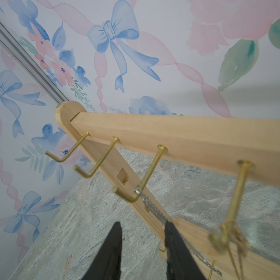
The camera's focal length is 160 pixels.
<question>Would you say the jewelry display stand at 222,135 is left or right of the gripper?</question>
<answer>Right</answer>
